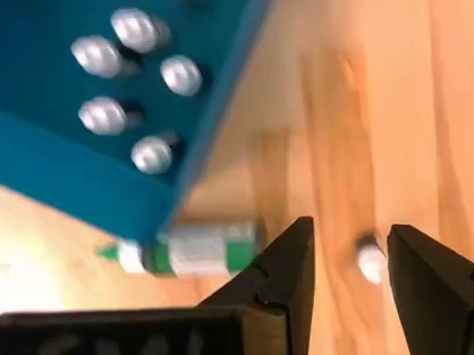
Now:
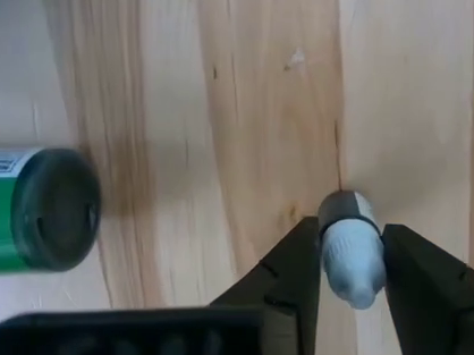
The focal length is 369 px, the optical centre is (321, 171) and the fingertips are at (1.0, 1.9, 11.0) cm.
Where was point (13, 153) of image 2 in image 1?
[244, 227]
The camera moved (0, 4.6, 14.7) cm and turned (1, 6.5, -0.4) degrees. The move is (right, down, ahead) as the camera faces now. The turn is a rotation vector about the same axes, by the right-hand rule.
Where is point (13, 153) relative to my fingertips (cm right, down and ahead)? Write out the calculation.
Same point in image 1: (244, 227)
Lens distortion: small
Without the rotation = (244, 227) rotated by (-1, -6.5, 0.4) degrees = (198, 235)
Disparity in x = 198 - 13 = 185 px
Pixels from centre = 198 - 321 = -123 px
Depth = (focal length · move right - pixels from centre · move ahead) / disparity = (369 · 0 - (-123) · 14.7) / 185 = (0 - (-1808.1)) / 185 = 1808.1 / 185 = 9.8 cm
Right of the camera = (x - centre x) · depth / focal length = (13 - 321) · 9.8 / 369 = -8.2 cm
Down from the camera = (y - centre y) · depth / focal length = (153 - 171) · 9.8 / 369 = -0.5 cm
Offset = (right, down, depth) - fingertips = (-8.2, -0.5, 9.8) - (1.0, 1.9, 11.0) = (-9.2, -2.4, -1.2) cm
If I closed now, would that point be between the fingertips? no
